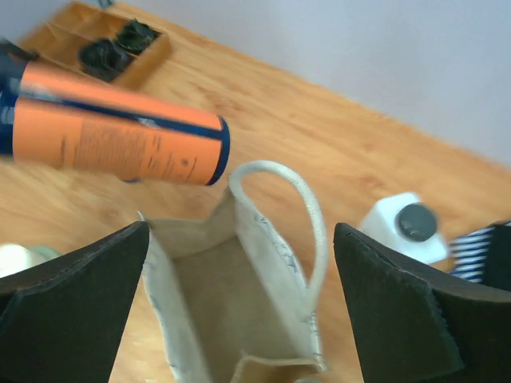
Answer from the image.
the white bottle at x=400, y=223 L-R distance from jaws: right: 14.4 centimeters
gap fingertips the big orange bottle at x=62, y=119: 12.4 centimeters
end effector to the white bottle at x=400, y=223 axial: 8.2 centimeters
